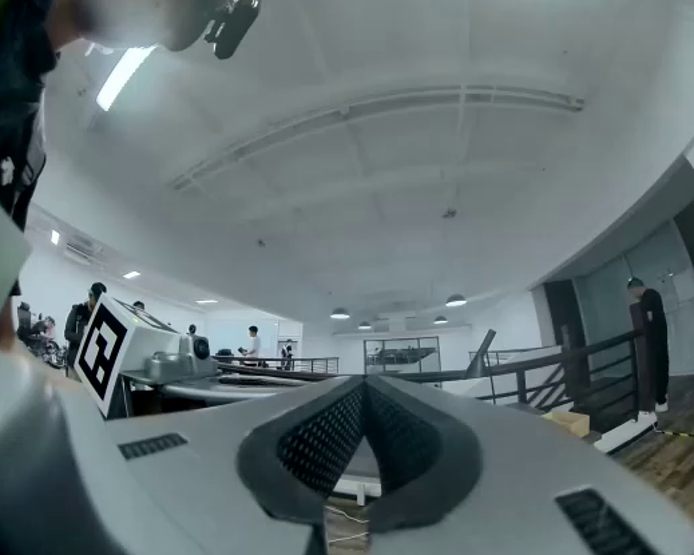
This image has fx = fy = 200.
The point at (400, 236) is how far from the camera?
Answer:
That's 3.9 m.
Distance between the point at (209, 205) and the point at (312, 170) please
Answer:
1.9 m or so.
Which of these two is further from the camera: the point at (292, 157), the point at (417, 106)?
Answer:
The point at (292, 157) lies farther out.
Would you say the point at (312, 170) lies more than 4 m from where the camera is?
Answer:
no
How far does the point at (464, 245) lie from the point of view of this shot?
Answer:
Depth: 4.0 m.
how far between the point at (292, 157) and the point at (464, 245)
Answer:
That's roughly 3.8 m.
